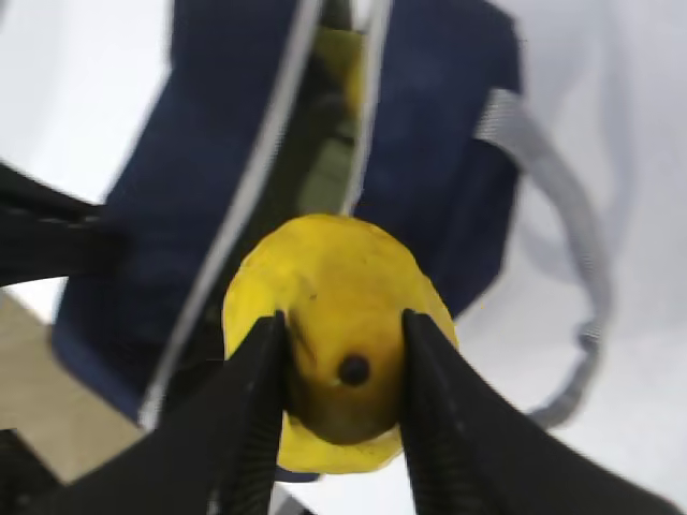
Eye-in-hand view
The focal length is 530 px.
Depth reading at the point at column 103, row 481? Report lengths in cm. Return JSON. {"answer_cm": 6.2}
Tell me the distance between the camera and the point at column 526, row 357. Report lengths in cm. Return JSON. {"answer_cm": 33.4}
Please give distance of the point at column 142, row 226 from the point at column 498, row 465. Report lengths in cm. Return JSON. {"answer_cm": 19.9}
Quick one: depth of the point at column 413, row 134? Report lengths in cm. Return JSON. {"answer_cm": 18.5}
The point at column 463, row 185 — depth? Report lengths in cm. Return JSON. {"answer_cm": 18.8}
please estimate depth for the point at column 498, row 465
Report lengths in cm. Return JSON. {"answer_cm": 6.5}
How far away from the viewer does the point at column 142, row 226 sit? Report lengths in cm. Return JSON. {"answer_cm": 22.9}
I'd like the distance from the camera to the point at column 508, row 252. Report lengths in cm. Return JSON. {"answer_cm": 34.5}
